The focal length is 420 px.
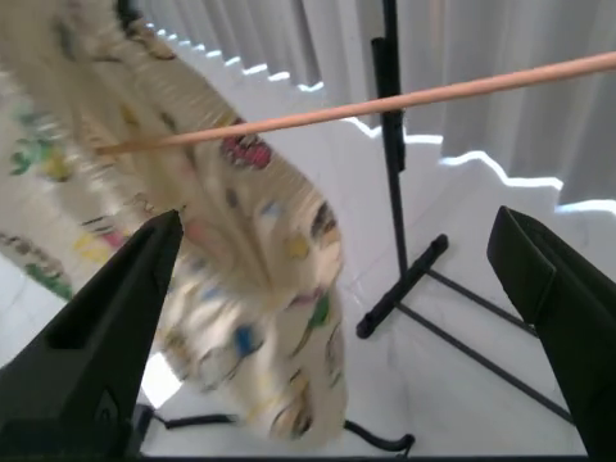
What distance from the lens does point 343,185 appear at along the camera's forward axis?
152.3 centimetres

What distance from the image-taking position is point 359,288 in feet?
4.055

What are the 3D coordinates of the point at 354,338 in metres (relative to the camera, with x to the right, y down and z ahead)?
(0.126, 0.295, 1.140)

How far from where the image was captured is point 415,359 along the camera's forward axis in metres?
1.068

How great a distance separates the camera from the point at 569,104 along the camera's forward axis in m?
1.132

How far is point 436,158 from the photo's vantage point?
150.1cm

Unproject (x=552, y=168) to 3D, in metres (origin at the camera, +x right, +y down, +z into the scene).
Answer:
(0.768, -0.196, 1.304)

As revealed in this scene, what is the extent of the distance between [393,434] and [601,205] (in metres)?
0.901

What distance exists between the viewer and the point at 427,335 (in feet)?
3.607

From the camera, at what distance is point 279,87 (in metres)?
2.034

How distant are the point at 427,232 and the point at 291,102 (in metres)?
0.989

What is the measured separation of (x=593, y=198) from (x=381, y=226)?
0.632m

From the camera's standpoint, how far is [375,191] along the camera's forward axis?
4.823 ft

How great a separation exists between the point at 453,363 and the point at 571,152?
71.3cm

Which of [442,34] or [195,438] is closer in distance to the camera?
[195,438]

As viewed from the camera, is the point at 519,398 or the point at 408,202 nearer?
the point at 519,398

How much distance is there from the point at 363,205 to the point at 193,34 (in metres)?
1.760

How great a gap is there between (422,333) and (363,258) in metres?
0.299

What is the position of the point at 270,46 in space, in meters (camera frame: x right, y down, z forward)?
(-0.189, -0.900, 2.019)

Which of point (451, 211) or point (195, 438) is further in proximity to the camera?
point (451, 211)

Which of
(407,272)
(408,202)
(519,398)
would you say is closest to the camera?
(519,398)

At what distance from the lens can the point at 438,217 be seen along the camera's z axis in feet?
4.381

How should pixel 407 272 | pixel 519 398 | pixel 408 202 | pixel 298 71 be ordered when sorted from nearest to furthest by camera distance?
pixel 519 398
pixel 407 272
pixel 408 202
pixel 298 71
